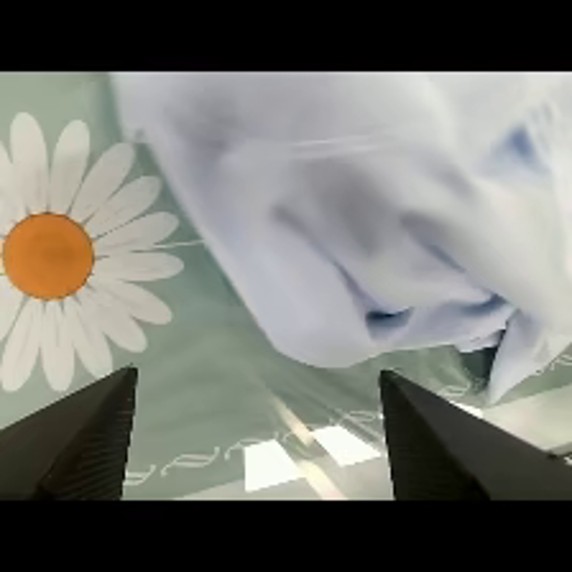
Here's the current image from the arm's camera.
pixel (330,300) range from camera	33.2 centimeters
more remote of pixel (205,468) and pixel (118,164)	Pixel (205,468)
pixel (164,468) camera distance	30.9 centimeters
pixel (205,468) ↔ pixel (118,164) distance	16.0 centimeters
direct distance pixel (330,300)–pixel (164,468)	12.3 centimeters
